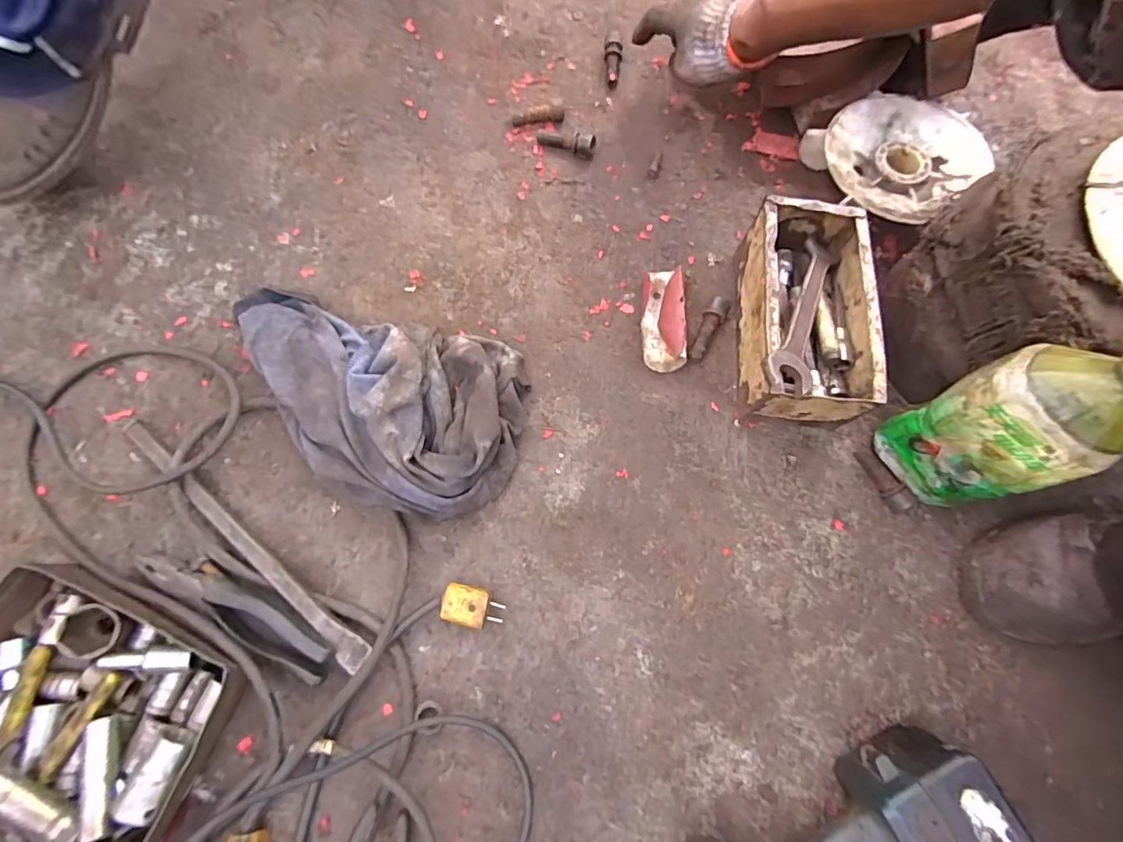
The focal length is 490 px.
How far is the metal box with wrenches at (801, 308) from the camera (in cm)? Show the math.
Endpoints: (807, 198), (813, 422)
Real span ~ 22.0 cm
Span in the image = sqrt((813 - 807)**2 + (422 - 198)**2) = 224 px
Distance from the camera = focal length * real span / span in the image = 490 * 22.0 / 224 = 48.1 cm
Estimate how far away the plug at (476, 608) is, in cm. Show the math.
Endpoints: (440, 605), (503, 619)
Real span ~ 5.8 cm
Span in the image = sqrt((503 - 440)**2 + (619 - 605)**2) = 65 px
Distance from the camera = focal length * real span / span in the image = 490 * 5.8 / 65 = 43.7 cm
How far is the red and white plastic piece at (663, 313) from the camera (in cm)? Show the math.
Endpoints: (661, 271), (665, 373)
Real span ~ 10.9 cm
Span in the image = sqrt((665 - 661)**2 + (373 - 271)**2) = 102 px
Distance from the camera = focal length * real span / span in the image = 490 * 10.9 / 102 = 52.4 cm
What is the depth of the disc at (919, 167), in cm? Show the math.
Endpoints: (824, 158), (994, 158)
Real span ~ 19.0 cm
Span in the image = 994 - 824 = 170 px
Distance from the camera = focal length * real span / span in the image = 490 * 19.0 / 170 = 54.8 cm
